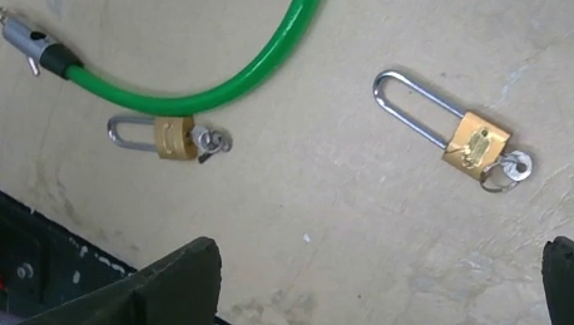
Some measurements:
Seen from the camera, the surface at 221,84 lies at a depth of 365 mm.
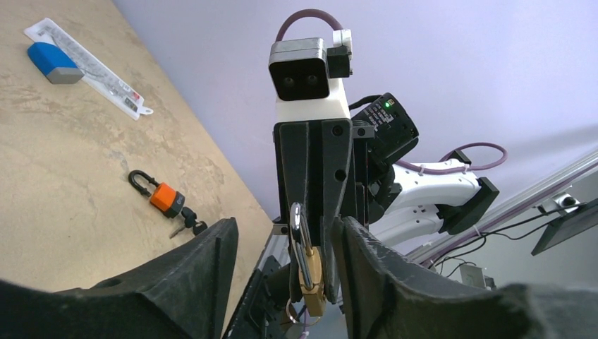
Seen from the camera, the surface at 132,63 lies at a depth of 620 mm.
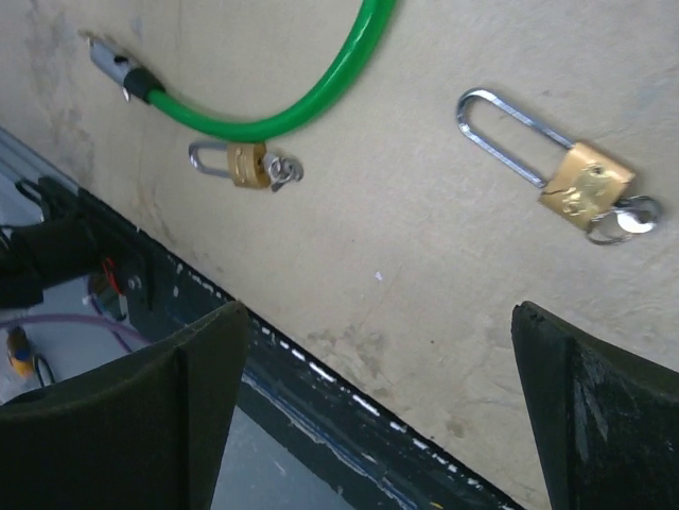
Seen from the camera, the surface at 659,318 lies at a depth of 183 mm.
